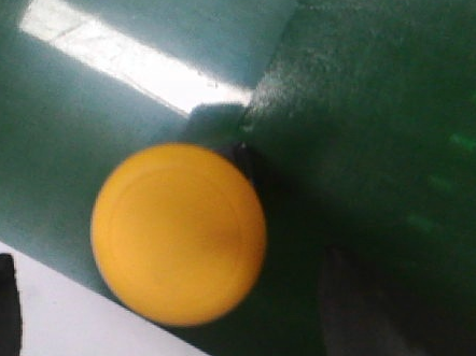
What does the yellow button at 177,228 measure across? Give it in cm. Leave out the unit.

3.8

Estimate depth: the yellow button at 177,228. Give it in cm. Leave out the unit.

11.1

